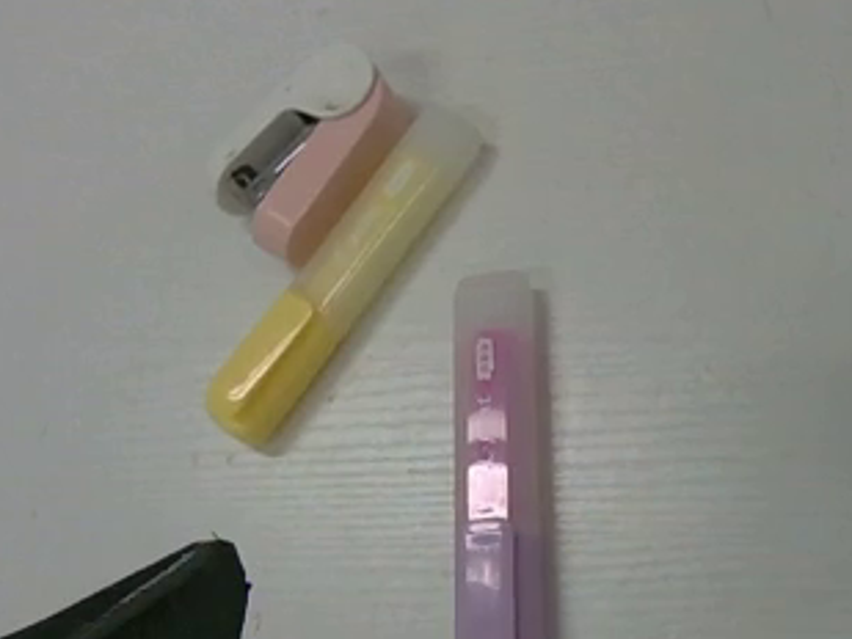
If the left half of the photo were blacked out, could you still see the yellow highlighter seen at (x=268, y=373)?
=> No
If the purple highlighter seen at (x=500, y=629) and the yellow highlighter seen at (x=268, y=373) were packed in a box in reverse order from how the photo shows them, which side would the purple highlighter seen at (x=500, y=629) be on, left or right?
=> Left
